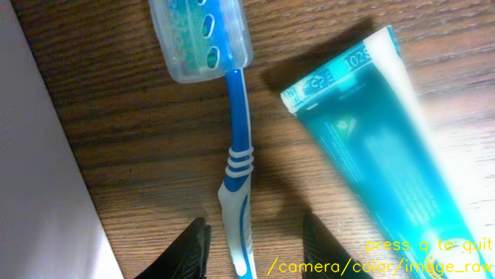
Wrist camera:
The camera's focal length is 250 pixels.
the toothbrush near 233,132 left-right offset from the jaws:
left 0.4 centimeters
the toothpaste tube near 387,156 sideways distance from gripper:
right 4.0 centimeters
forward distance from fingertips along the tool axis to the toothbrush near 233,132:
0.7 centimeters
